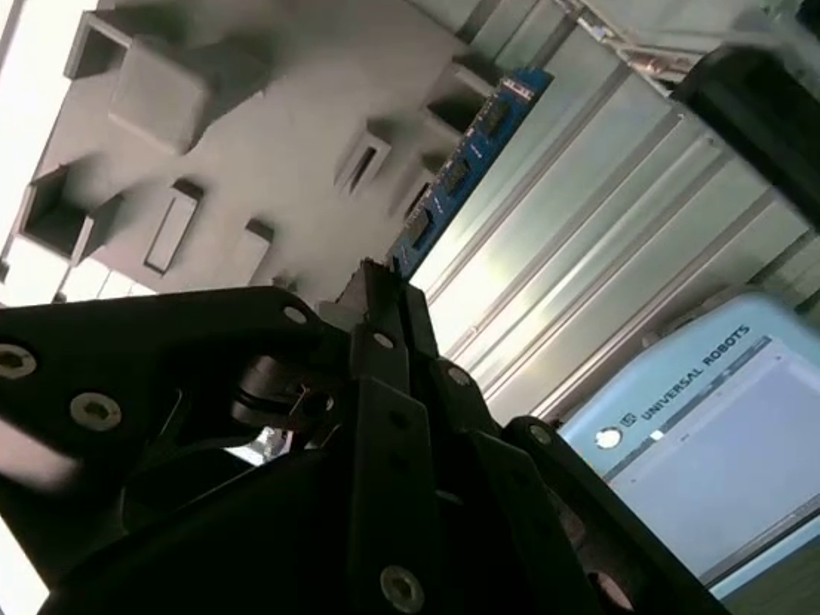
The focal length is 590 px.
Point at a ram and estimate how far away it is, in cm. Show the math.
Location: (470, 151)
Edge pixels: (392, 267), (535, 68)
Size in pixels = √((535 - 392)² + (267 - 68)²) = 245 px
Real size ≈ 6.4 cm
Distance = focal length × real size / size in pixels = 590 × 6.4 / 245 = 15.4 cm
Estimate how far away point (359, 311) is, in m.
0.146
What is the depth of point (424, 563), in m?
0.072
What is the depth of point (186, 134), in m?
0.191
